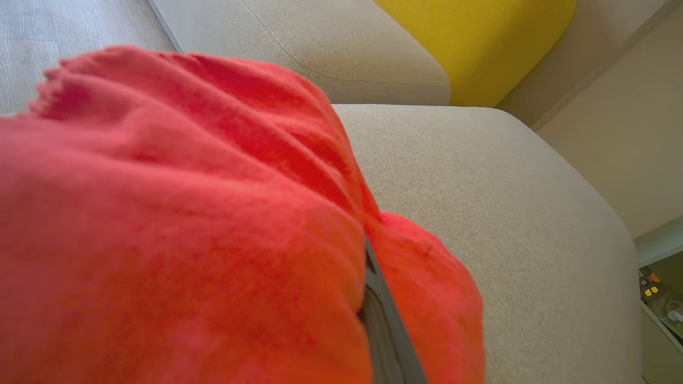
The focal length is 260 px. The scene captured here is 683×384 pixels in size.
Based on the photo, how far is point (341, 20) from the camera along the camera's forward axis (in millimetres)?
537

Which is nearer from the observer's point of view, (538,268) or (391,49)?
(538,268)

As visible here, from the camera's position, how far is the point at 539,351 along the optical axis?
7.86 inches

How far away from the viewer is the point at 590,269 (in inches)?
12.11

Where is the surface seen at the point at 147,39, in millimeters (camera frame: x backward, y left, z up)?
(-811, 607, 481)

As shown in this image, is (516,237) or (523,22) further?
(523,22)

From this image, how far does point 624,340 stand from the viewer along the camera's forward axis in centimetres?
25.4

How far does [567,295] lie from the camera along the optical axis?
0.258 m

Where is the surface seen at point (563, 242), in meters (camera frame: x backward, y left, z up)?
(-0.320, -0.273, -0.062)

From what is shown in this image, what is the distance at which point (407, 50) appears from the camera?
0.580m

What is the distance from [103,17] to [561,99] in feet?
4.939

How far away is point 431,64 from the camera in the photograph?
603 mm

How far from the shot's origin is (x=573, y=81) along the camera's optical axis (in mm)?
798

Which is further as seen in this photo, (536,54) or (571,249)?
(536,54)

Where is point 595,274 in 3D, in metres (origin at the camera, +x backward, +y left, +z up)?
(-0.306, -0.304, -0.099)

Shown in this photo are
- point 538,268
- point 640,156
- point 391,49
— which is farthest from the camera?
point 640,156

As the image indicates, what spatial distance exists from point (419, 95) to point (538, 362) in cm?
49.4

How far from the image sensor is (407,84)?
0.523m

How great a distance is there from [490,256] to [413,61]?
1.521 feet

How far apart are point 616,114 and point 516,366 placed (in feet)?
3.910

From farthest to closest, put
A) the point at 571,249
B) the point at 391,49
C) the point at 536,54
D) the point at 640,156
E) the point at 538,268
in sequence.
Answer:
the point at 640,156
the point at 536,54
the point at 391,49
the point at 571,249
the point at 538,268

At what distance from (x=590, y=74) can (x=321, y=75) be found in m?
0.866

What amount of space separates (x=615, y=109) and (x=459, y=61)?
661 millimetres
